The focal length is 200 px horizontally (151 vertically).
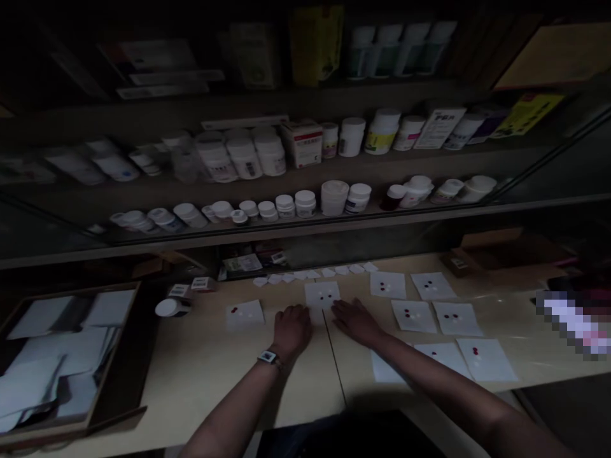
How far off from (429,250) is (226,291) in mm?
658

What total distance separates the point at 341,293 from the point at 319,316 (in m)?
0.102

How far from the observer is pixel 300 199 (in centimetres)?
36.8

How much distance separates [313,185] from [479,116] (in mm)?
298

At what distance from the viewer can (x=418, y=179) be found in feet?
1.218

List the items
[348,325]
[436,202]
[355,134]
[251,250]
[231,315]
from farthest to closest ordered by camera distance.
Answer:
[251,250] → [231,315] → [348,325] → [436,202] → [355,134]

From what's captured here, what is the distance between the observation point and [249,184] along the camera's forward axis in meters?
0.360

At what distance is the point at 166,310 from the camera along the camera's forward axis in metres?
0.511

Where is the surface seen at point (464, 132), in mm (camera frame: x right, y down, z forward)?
(261, -210, 331)

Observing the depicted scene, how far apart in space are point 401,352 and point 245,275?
47.0cm

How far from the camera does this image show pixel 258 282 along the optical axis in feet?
2.072

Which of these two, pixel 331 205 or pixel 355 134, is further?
pixel 331 205

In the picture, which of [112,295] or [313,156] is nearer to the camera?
[313,156]

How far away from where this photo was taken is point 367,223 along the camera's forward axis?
1.356 ft

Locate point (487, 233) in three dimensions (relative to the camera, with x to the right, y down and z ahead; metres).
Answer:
(0.498, 0.015, 0.556)

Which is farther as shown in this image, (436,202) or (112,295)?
(112,295)

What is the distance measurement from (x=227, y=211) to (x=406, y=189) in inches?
13.23

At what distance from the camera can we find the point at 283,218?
1.347 ft

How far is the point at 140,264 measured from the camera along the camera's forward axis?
62.5 centimetres

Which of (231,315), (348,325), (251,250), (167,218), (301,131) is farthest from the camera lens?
(251,250)

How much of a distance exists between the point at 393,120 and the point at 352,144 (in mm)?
70

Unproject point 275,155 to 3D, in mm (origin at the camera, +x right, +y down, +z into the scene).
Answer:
(-44, -140, 287)

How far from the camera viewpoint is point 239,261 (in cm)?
63.1
